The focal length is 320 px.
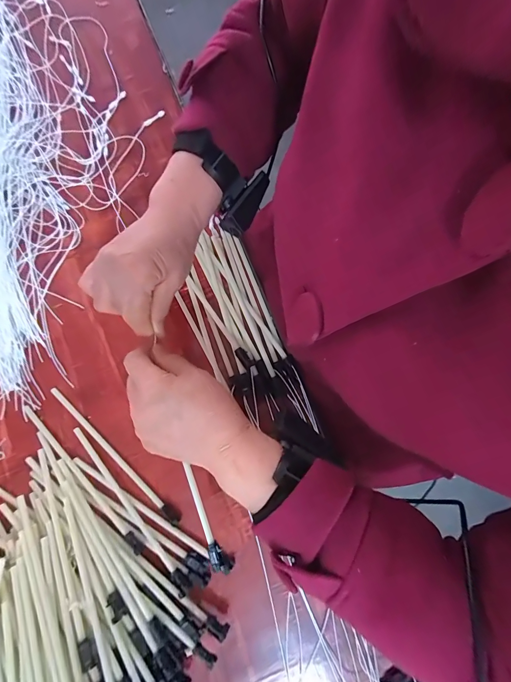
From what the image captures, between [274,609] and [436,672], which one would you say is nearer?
[436,672]

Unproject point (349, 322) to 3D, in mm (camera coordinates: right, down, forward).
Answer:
(59, -11, 201)

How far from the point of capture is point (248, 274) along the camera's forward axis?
0.394m

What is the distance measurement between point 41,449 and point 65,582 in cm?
12.9

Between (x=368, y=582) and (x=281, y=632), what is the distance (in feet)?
0.607

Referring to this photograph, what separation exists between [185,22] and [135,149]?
4.591 ft

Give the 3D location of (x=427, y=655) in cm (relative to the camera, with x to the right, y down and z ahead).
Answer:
(10.3, 18.8, 19.4)

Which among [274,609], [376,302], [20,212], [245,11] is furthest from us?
[20,212]

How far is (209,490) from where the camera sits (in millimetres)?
349

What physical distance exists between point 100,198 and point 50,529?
0.374m

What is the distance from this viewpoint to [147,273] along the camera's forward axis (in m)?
0.273

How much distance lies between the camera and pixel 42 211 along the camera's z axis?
39.7 cm

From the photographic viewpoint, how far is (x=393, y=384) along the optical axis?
0.196 m

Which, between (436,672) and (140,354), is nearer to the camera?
(436,672)

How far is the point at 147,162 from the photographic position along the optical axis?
0.411 metres

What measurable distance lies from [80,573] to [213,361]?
9.30 inches

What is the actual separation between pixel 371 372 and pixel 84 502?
12.28 inches

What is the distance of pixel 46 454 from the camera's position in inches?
13.66

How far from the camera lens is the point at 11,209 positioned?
391 mm

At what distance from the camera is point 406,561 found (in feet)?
0.684

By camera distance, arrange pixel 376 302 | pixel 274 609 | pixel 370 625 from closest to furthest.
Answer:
pixel 376 302 → pixel 370 625 → pixel 274 609

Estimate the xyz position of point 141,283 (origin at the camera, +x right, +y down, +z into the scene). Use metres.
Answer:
(-0.096, -0.048, 0.273)

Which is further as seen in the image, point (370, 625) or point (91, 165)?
point (91, 165)
